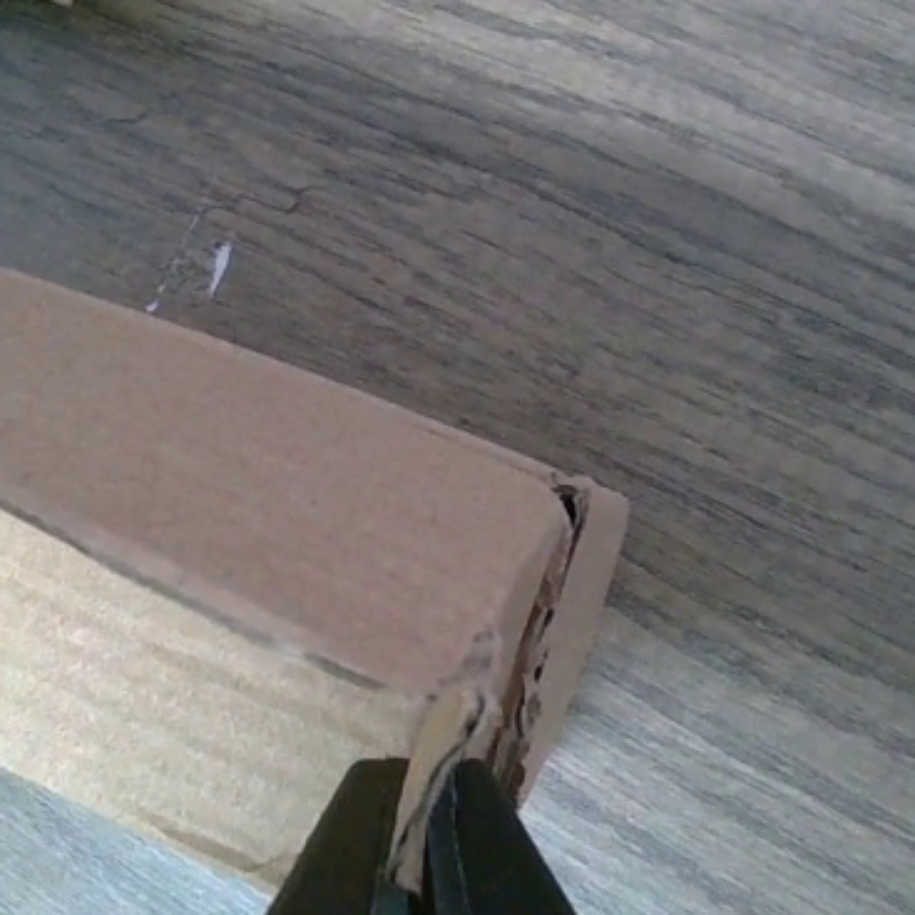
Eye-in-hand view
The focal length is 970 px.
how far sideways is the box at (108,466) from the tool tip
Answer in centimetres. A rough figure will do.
left 4 cm
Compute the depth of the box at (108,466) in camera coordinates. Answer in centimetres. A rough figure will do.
11 cm
